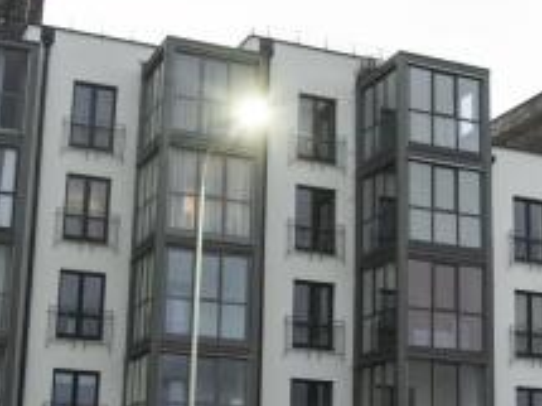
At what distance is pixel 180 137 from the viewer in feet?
113

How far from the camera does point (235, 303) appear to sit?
3424 cm

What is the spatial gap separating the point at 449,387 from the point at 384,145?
27.6 ft

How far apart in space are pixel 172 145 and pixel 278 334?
6957 mm

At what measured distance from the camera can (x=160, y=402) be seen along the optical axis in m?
31.8

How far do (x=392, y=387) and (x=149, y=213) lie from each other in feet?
31.0

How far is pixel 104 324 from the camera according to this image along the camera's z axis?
34063 mm

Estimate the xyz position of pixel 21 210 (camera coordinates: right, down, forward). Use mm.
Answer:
(-7691, 247, 33330)

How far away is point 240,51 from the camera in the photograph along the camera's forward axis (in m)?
36.6

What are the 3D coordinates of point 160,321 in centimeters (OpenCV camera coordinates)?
(-334, 357, 3233)

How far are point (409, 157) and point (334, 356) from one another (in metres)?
7.00

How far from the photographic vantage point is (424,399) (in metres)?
33.6

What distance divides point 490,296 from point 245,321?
821 cm

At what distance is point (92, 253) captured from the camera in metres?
34.6

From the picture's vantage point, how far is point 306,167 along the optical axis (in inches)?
1452

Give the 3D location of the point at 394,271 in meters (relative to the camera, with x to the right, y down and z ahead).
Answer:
(3.98, 2.21, 34.85)

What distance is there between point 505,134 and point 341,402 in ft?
50.5

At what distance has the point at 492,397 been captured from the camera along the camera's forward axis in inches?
1359
